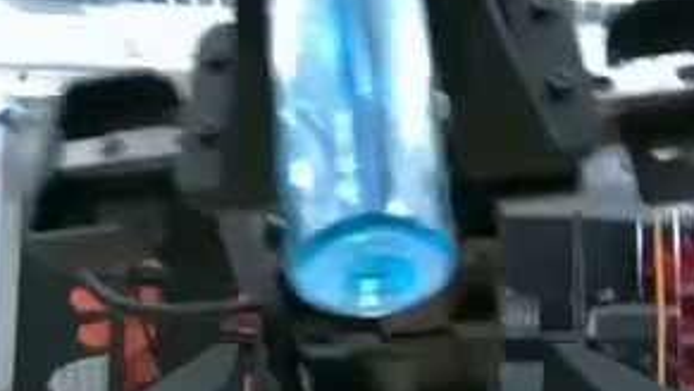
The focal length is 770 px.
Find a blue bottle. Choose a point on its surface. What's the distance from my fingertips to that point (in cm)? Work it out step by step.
Where the fingertips would meet: at (392, 370), depth ~ 10.9 cm
Blue bottle: at (370, 246), depth ~ 11.5 cm
Ahead = object depth - fingertip depth = 11.5 - 10.9 = 0.6 cm
Right of the fingertips ~ -0.3 cm
Down from the fingertips ~ -1.8 cm
Total distance = sqrt(ahead**2 + right**2 + down**2) = sqrt(0.6**2 + (-0.3)**2 + (-1.8)**2) = 1.9 cm
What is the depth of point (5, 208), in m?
5.248
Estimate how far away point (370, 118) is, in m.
0.115
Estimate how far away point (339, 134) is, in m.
0.115
